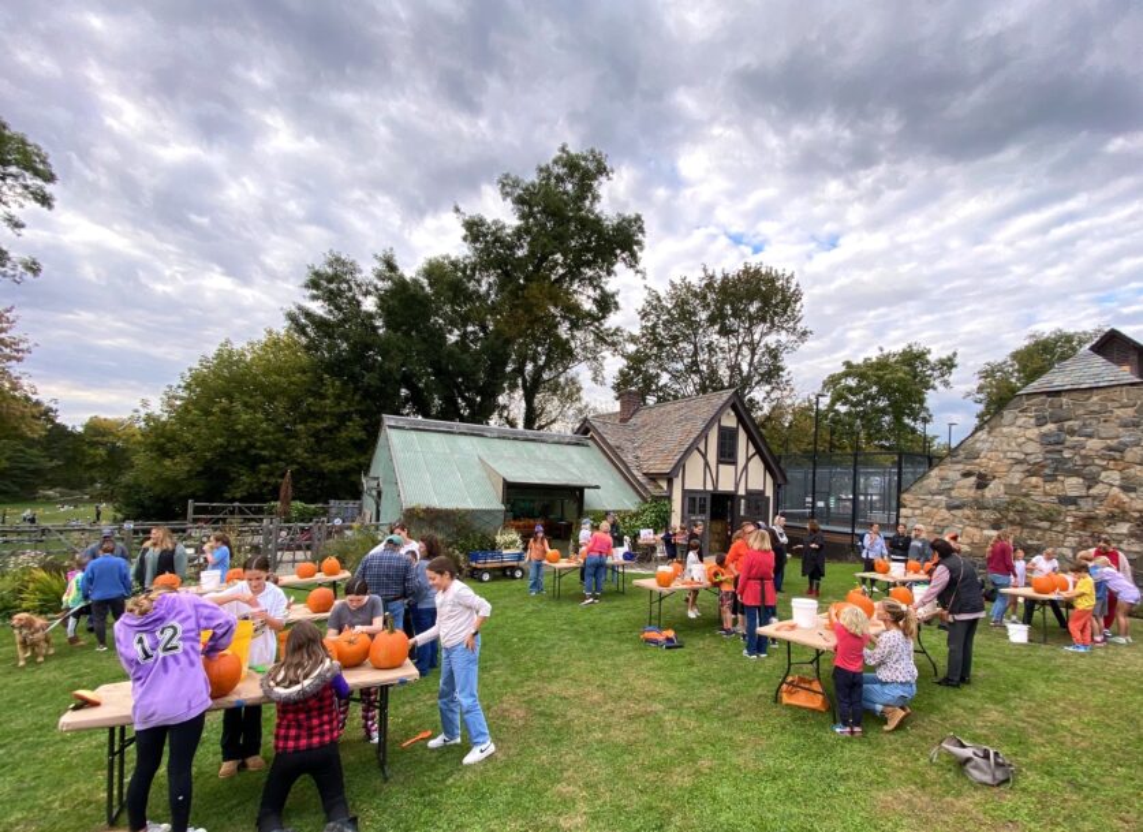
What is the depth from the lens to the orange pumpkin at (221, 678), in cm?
405.9
